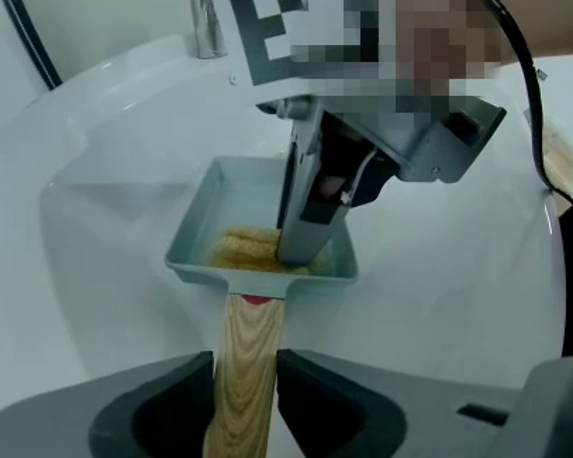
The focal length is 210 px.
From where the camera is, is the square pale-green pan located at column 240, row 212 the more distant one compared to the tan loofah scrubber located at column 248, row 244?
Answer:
Yes
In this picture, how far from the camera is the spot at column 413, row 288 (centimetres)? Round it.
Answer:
About 24cm.
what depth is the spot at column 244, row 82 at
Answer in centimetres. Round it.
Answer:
Somewhere near 7cm.
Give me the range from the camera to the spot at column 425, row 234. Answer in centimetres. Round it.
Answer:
29cm from the camera.
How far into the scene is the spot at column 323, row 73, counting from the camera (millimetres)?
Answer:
Estimated at 73mm.
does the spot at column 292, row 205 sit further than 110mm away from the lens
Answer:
Yes
